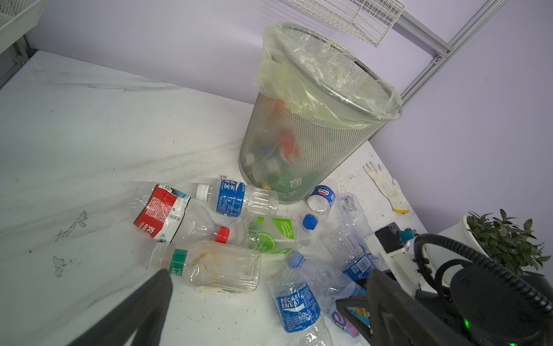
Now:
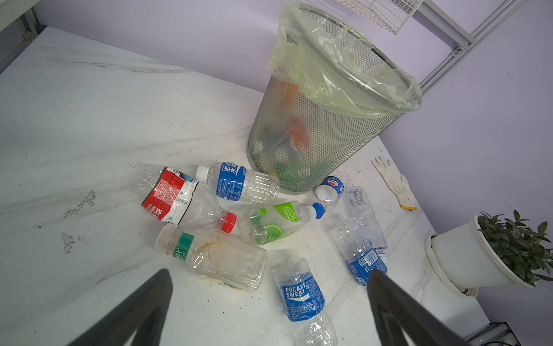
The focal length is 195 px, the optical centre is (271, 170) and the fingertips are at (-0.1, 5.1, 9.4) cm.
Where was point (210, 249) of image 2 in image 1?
[205, 259]
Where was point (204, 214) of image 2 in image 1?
[197, 229]
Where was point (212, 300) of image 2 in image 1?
[207, 316]
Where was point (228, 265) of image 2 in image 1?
[225, 271]
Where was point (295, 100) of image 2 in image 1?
[282, 114]
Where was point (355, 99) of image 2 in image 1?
[338, 112]
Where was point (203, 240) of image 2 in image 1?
[197, 251]
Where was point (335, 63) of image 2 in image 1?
[316, 80]
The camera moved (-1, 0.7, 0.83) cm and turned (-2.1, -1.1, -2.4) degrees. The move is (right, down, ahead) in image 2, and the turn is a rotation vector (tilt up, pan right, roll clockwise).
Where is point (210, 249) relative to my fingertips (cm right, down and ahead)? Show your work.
In image 1: (205, 259)
Lens distortion: small
Corrected for the turn = (205, 259) rotated by (2.1, 1.1, 2.4) degrees = (207, 247)
Parallax in x = 207 − 210 = -3 px, too small to triangulate
Estimated depth ≈ 28.8 cm
Right of the camera ≈ -8.9 cm
Down from the camera ≈ 10.9 cm
From the fingertips = (right, down, depth) − fingertips = (-8.9, 10.9, 28.8) − (-0.1, 5.1, 9.4) = (-8.8, 5.8, 19.4) cm
If I closed now, would that point be between the fingertips? no
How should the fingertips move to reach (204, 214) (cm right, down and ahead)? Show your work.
In image 1: (197, 229)
Lens distortion: small
Corrected for the turn = (197, 229) rotated by (2.1, 1.1, 2.4) degrees = (200, 218)
Parallax in x = 200 − 204 = -4 px, too small to triangulate
Estimated depth ≈ 32.6 cm
Right of the camera ≈ -11.2 cm
Down from the camera ≈ 7.0 cm
From the fingertips = (right, down, depth) − fingertips = (-11.2, 7.0, 32.6) − (-0.1, 5.1, 9.4) = (-11.1, 1.9, 23.2) cm
If I closed now, would that point be between the fingertips? no
